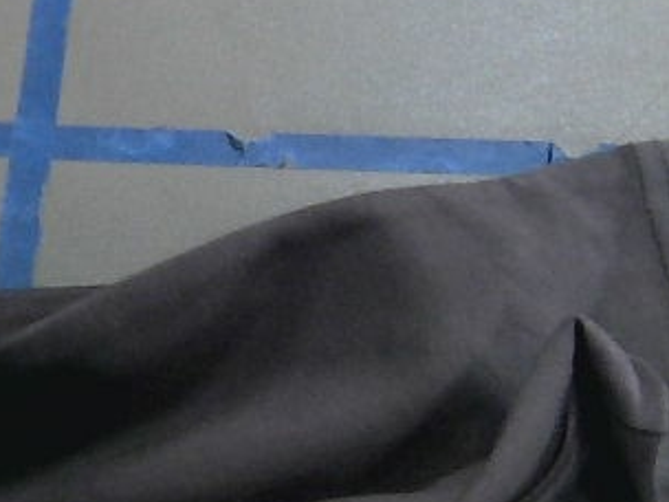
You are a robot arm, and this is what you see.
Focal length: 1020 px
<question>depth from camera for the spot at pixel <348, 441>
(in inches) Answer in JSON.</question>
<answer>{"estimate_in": 8.1}</answer>
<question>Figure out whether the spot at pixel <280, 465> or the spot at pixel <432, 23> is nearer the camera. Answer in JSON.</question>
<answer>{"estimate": "spot at pixel <280, 465>"}</answer>
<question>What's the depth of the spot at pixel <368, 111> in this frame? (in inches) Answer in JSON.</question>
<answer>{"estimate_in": 10.2}</answer>
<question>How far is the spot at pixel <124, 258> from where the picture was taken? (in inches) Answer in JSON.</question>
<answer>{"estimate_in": 9.2}</answer>
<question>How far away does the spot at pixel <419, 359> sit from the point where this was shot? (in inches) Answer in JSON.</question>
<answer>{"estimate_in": 8.4}</answer>
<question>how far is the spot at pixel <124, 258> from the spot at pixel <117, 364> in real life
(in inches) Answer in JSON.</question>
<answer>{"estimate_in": 1.3}</answer>
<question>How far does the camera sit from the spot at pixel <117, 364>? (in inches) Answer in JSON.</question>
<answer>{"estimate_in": 8.2}</answer>
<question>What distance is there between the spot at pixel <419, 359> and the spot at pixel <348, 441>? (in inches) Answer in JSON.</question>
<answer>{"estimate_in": 0.9}</answer>
